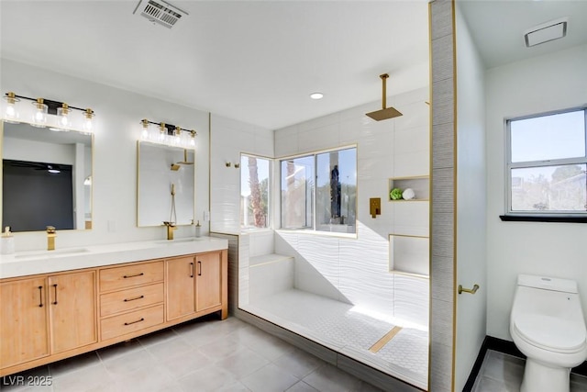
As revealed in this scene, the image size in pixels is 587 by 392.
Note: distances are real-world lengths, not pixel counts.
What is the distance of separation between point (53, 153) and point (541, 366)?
4300mm

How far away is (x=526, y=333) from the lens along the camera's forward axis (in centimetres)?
193

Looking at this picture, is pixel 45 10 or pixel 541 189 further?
pixel 541 189

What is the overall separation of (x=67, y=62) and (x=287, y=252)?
3.51 metres

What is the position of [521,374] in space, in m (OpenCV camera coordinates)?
(1.83, 1.43, 2.22)

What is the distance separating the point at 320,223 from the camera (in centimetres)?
432

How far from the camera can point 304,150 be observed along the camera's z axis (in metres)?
4.34

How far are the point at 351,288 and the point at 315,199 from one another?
4.67ft

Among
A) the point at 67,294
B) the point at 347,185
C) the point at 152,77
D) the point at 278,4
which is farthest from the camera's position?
the point at 347,185

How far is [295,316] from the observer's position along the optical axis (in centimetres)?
335

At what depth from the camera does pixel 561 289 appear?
2209 mm

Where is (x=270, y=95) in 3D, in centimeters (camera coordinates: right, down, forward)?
(-27, -118, 323)

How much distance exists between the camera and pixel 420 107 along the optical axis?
3098 millimetres

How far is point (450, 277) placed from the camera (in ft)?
5.24

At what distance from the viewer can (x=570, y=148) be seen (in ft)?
7.71

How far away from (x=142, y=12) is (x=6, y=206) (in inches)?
79.4

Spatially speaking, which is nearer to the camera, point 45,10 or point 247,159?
point 45,10

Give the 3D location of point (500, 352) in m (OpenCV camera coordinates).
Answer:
(1.91, 1.45, 2.55)

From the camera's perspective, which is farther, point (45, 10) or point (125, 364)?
point (125, 364)

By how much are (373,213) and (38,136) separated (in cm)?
353

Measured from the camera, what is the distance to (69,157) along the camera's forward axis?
8.82ft

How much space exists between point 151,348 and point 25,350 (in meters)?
0.90

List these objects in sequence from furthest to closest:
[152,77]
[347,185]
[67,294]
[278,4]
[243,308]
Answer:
[347,185] → [243,308] → [152,77] → [67,294] → [278,4]
